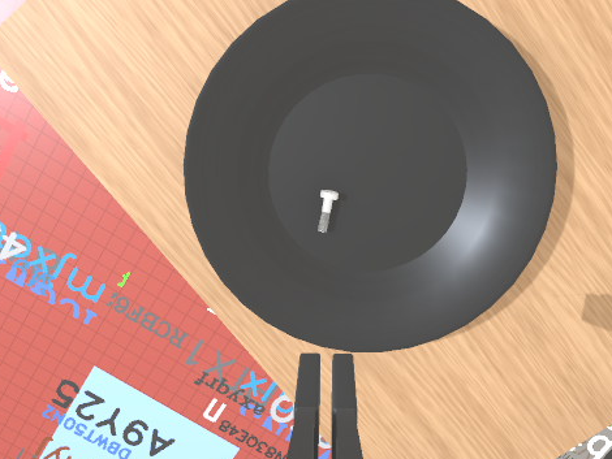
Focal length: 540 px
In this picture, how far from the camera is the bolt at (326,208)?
Approx. 0.292m.
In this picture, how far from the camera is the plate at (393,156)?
Approx. 0.290m.
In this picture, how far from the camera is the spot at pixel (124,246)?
Approx. 0.318m.
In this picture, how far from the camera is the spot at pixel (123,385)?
Approx. 0.339m.
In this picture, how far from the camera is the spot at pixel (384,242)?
Approx. 0.301m.
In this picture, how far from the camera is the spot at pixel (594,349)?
Approx. 0.311m.
